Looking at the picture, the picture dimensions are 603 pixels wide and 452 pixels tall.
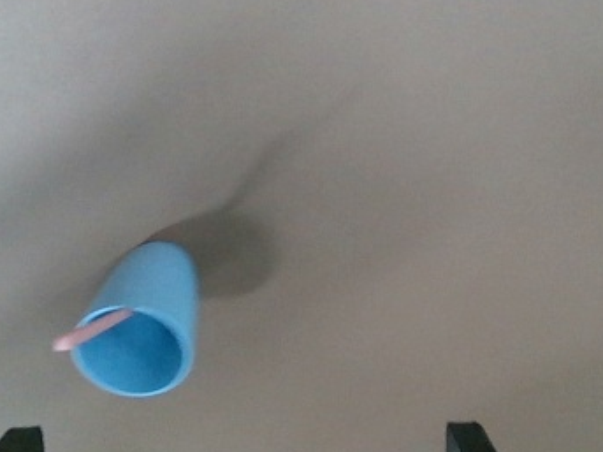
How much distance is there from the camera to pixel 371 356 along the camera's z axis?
599 millimetres

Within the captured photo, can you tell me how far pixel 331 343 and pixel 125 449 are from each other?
23.0 centimetres

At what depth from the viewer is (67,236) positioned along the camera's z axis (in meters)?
0.537

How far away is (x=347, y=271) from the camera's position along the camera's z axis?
21.84 inches

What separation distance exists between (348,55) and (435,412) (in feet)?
1.121

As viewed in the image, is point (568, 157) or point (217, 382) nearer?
point (568, 157)

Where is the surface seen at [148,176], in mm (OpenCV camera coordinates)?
(-116, -38, 512)

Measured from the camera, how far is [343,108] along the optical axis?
1.589 ft

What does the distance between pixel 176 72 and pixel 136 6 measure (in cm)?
5.2

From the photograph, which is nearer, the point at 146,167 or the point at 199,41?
the point at 199,41

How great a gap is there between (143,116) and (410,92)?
0.193 metres

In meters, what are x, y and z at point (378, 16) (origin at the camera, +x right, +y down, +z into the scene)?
(0.052, -0.141, 0.452)

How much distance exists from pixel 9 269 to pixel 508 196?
401 millimetres

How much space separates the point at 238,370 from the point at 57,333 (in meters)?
0.159

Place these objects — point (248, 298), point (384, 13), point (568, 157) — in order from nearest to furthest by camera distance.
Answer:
1. point (384, 13)
2. point (568, 157)
3. point (248, 298)

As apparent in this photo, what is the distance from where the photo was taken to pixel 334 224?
0.533 m

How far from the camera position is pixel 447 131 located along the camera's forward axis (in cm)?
49.3

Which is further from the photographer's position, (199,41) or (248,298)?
(248,298)

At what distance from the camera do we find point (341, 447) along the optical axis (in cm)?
65.3

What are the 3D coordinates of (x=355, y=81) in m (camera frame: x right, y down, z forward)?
(0.038, -0.102, 0.475)

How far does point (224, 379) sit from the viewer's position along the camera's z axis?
0.610 meters

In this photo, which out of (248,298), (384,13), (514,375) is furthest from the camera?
(514,375)

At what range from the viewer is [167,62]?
0.468 metres
